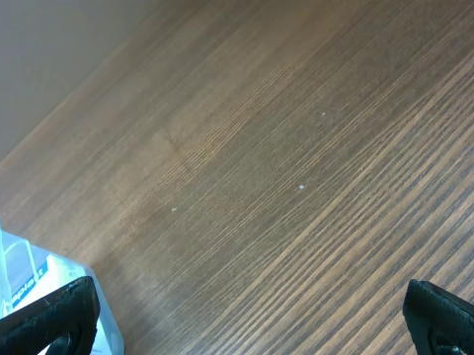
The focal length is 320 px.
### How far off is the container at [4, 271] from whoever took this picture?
19.4 centimetres

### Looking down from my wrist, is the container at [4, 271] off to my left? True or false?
true

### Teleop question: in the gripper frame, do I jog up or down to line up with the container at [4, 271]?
down

